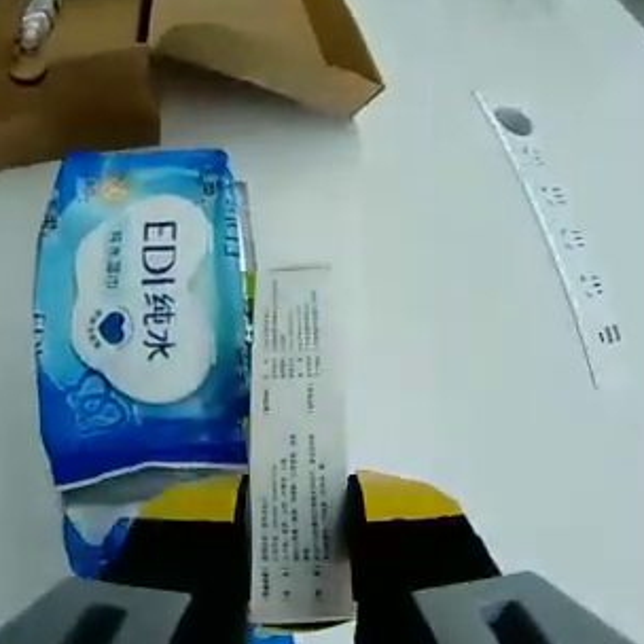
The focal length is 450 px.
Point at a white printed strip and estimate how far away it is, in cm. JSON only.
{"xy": [301, 568], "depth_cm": 9.3}
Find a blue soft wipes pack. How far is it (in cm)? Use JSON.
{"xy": [140, 310], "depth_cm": 20.9}
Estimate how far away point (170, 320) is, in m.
0.209
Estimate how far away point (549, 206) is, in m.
0.326
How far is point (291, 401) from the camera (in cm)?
12.5
